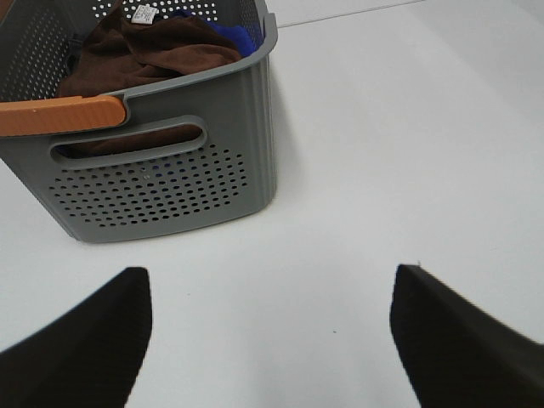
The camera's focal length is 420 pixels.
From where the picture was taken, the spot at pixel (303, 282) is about 397mm away.
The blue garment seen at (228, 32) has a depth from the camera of 574mm.
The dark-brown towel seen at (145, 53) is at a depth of 498mm.
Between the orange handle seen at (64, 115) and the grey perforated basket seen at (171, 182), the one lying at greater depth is the grey perforated basket.
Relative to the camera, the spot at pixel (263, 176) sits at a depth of 410mm.
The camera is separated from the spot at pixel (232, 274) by 408mm.
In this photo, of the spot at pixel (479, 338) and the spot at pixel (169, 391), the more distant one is the spot at pixel (169, 391).
